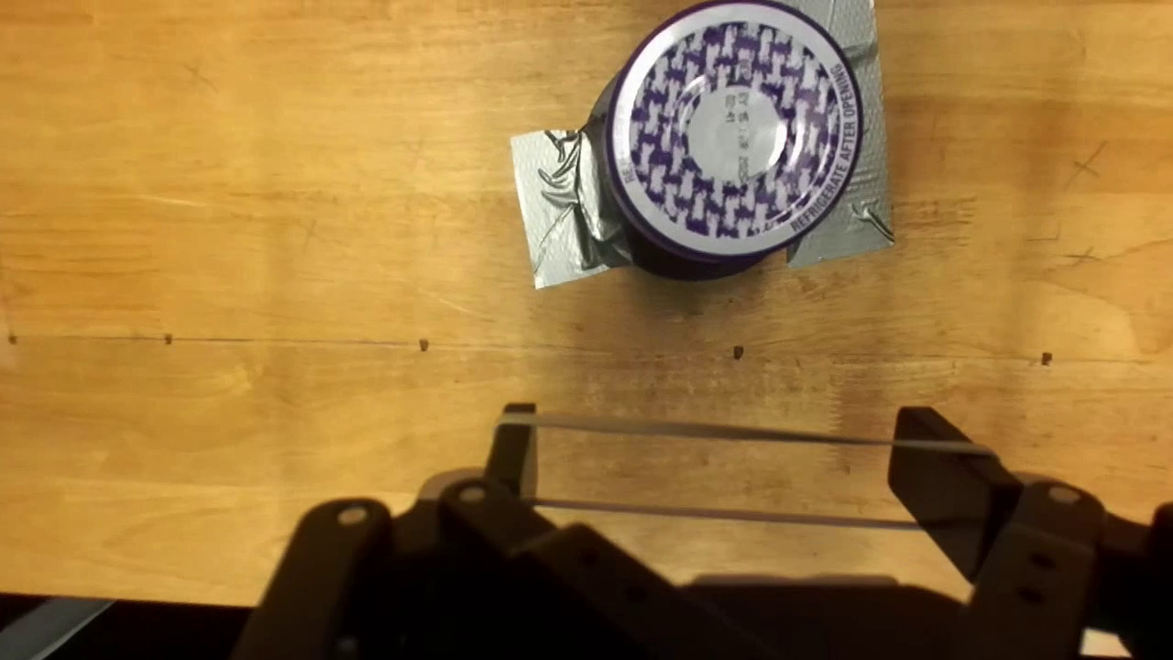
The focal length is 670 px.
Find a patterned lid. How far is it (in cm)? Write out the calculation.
Location: (735, 129)
Endpoints: (608, 130), (861, 130)
Span in the image = 861 - 608 = 253 px
Physical span ≈ 6.4 cm
Distance from the camera = focal length * physical span / span in the image = 670 * 6.4 / 253 = 16.9 cm
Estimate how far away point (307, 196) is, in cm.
32.2
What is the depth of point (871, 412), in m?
0.320
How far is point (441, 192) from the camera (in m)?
0.317
